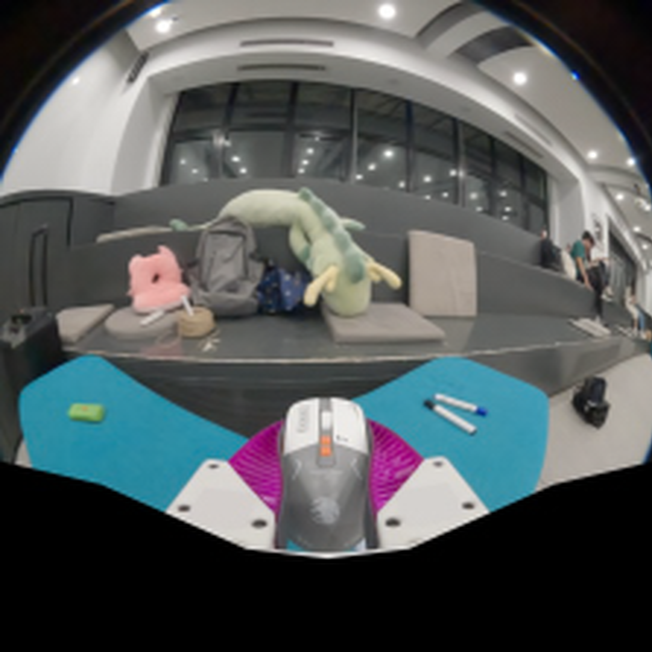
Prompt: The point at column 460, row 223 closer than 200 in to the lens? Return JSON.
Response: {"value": true}

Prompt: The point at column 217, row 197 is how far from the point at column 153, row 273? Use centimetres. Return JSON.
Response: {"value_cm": 83.3}

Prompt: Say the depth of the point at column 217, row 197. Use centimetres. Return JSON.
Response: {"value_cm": 150.8}

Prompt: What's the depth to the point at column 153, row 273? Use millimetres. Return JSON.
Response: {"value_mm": 988}

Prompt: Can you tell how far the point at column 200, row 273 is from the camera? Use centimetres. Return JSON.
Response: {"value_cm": 98.6}

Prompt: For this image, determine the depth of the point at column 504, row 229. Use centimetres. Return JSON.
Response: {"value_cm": 199.1}

